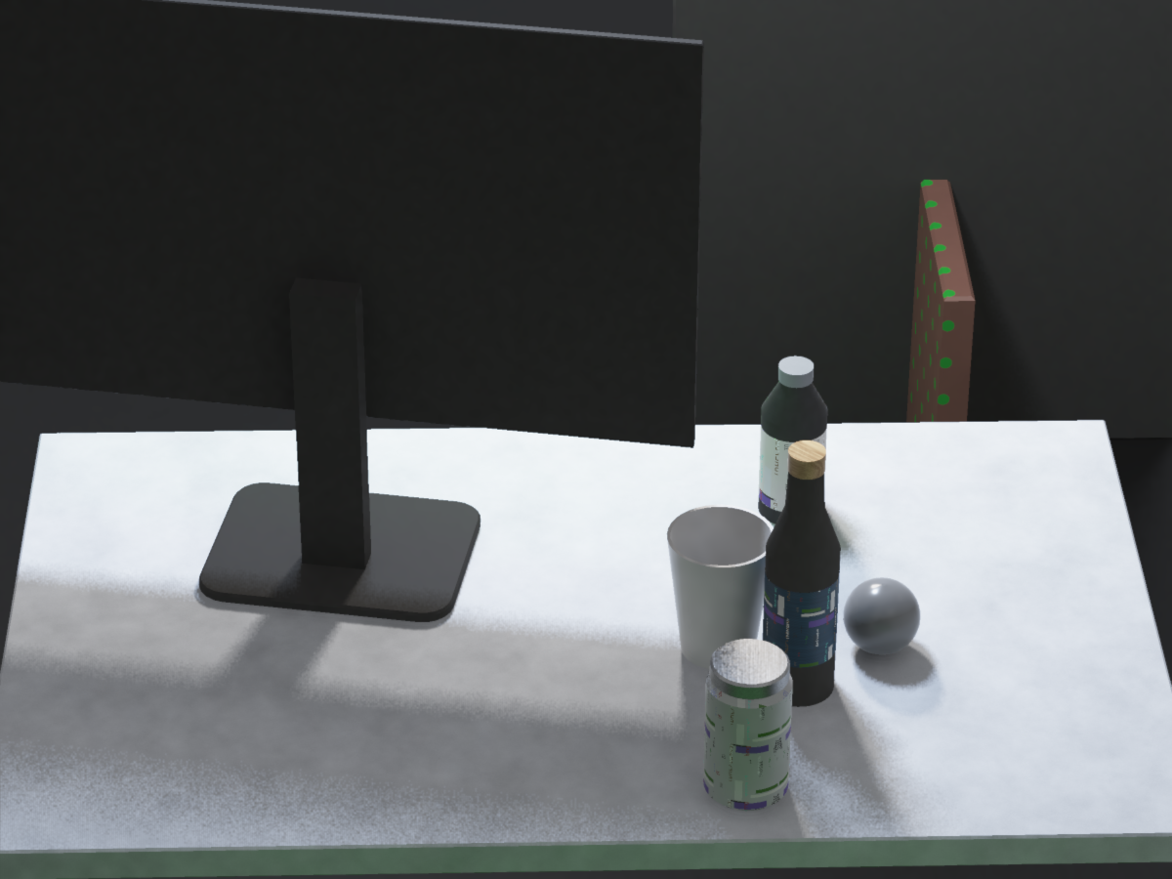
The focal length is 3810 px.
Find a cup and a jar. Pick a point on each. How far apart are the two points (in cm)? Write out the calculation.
Cup: pixel (717, 576), depth ≈ 307.3 cm
Jar: pixel (747, 725), depth ≈ 293.4 cm
Offset in the image plane ≈ 11.1 cm
Depth offset = 307.3 - 293.4 = 13.9 cm
Distance = √(offset in the image plane² + depth offset²) = √(11.1² + 13.9²) = 17.8 cm
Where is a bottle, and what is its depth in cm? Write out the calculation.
Position in the image: (804, 578)
Opposite edges: (764, 572), (839, 575)
Size in the image = √((839 - 764)² + (575 - 572)²) = 75 px
Physical size ≈ 6.0 cm
Depth = focal length · physical size / size in the image = 3810 · 6.0 / 75 = 304.8 cm
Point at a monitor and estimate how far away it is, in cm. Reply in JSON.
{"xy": [351, 251], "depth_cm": 309.6}
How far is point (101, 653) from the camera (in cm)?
315.7
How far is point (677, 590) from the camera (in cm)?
311.2
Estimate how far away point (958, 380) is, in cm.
445.8
